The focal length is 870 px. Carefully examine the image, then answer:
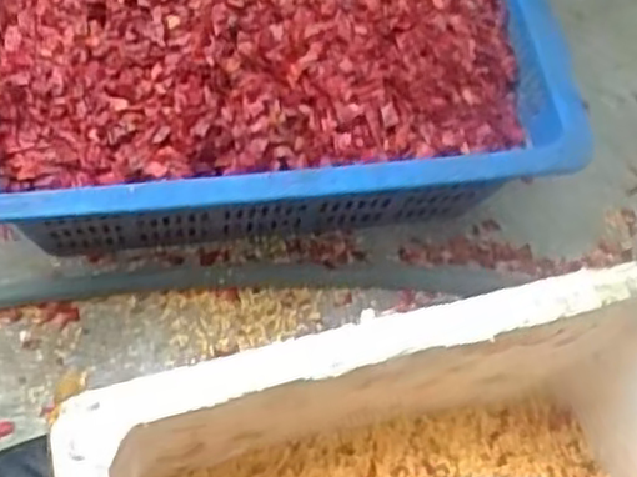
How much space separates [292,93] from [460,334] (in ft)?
0.870

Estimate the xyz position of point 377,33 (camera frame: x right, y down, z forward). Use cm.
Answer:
(5.0, -17.7, 74.8)

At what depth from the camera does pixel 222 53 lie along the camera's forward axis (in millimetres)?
722

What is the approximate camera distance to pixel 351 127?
733mm

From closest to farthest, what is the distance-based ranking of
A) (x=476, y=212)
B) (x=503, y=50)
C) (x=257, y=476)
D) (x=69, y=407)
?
1. (x=69, y=407)
2. (x=257, y=476)
3. (x=503, y=50)
4. (x=476, y=212)

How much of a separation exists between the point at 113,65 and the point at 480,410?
1.403 feet

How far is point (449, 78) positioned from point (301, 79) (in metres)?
0.141

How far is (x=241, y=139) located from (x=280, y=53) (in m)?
0.079

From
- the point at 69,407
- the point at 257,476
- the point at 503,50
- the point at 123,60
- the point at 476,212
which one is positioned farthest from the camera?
the point at 476,212

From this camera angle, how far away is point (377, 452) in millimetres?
689

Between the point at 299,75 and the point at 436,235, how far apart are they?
263 mm

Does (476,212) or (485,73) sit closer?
(485,73)

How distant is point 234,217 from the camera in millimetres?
816

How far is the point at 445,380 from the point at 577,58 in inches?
19.98

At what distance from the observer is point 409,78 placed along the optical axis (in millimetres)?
749

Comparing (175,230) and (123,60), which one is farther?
(175,230)

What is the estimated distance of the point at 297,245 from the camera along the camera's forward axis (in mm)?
887

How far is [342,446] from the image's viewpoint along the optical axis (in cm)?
68.2

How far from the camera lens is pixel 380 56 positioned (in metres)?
0.744

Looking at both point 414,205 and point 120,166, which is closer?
point 120,166

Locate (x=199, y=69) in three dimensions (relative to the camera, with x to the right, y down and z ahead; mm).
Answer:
(-101, -143, 724)

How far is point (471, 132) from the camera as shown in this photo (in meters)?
0.784

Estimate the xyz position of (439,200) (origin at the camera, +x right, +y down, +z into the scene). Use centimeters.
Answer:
(11.3, -3.7, 84.7)
